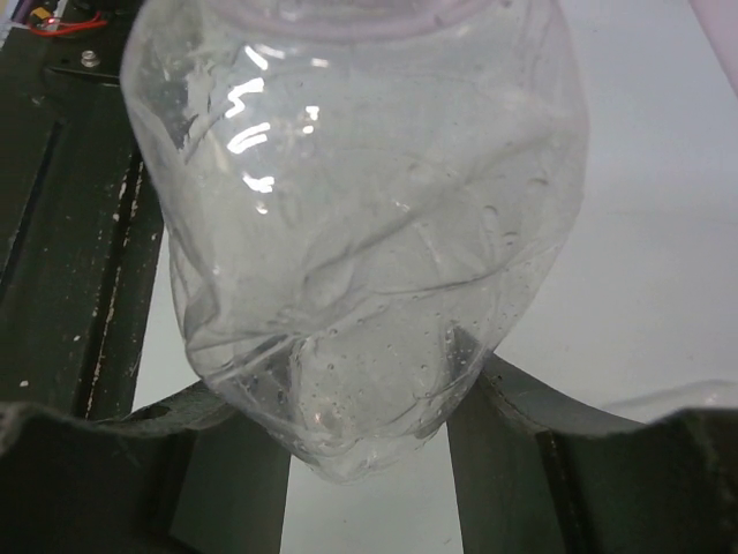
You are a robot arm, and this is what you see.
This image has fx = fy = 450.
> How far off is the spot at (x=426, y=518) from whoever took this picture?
Its depth is about 302 millimetres.
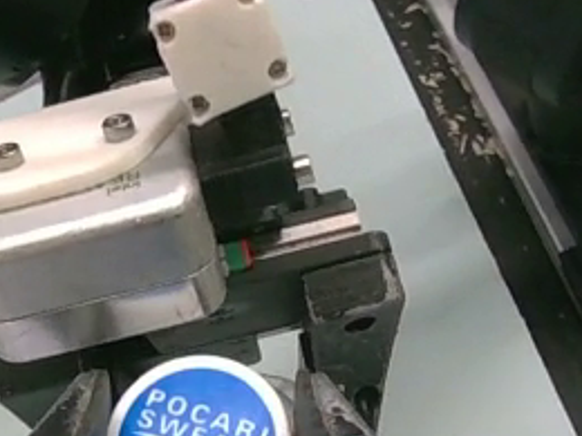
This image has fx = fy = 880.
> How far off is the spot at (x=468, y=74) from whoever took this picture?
Its depth is about 561 millimetres.
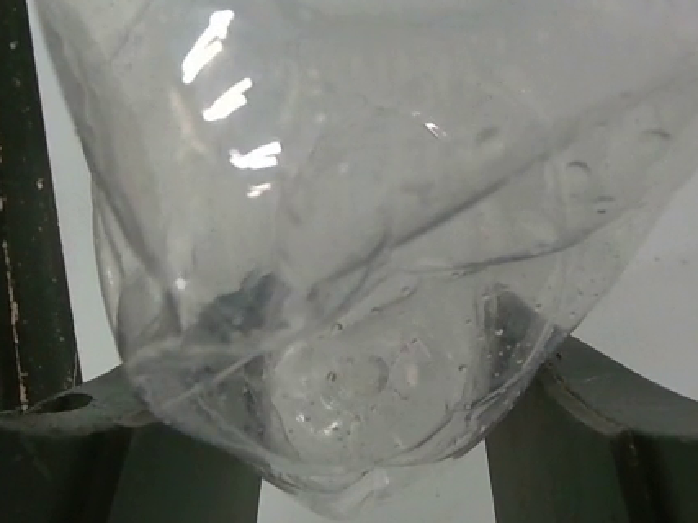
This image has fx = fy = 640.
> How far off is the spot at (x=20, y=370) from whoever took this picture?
Its depth is about 300 millimetres.
